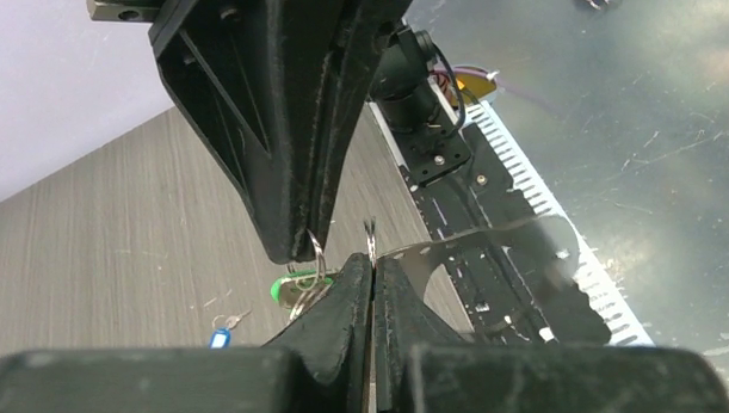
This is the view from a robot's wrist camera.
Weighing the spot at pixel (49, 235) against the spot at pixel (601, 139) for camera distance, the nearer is the spot at pixel (601, 139).
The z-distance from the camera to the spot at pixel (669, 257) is 44 centimeters.
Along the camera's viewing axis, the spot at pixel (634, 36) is 57 centimeters out.
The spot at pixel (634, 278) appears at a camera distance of 44 centimeters.
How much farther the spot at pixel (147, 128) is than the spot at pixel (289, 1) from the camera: 72 centimeters.
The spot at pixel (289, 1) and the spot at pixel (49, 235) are 82 centimeters apart.
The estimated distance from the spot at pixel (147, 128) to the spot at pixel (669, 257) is 75 centimeters.
